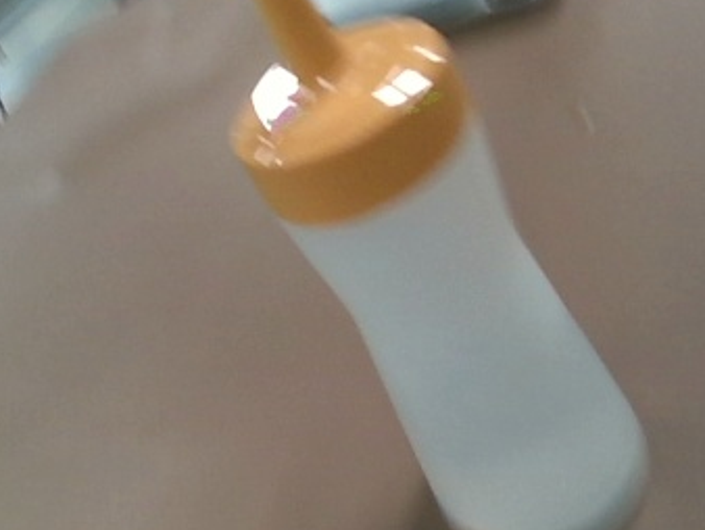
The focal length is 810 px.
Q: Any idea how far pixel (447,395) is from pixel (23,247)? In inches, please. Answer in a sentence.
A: The segment joining pixel (447,395) and pixel (23,247) has a length of 20.0 inches.
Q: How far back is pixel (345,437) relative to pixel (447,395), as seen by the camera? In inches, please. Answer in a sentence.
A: Along the depth axis, pixel (345,437) lies beyond pixel (447,395) by 5.8 inches.
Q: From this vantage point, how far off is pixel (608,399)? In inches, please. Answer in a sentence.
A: From the lens, pixel (608,399) is about 8.6 inches away.
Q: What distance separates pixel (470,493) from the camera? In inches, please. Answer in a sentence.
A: Measured from the camera, pixel (470,493) is 7.6 inches away.
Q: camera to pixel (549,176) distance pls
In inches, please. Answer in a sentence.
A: The distance from the camera to pixel (549,176) is 15.3 inches.
